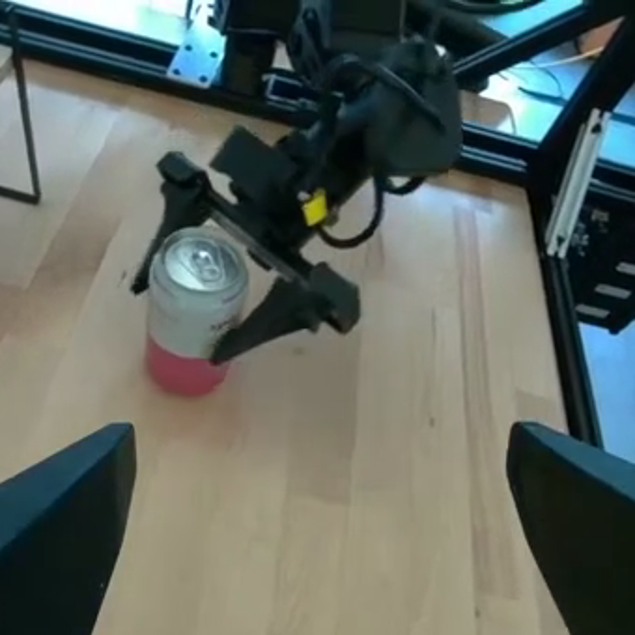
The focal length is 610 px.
The can near (198,269) lies ahead of the gripper tips, along the gripper axis, by 291 mm.
In this image, the can near (198,269) sits on the gripper's left.
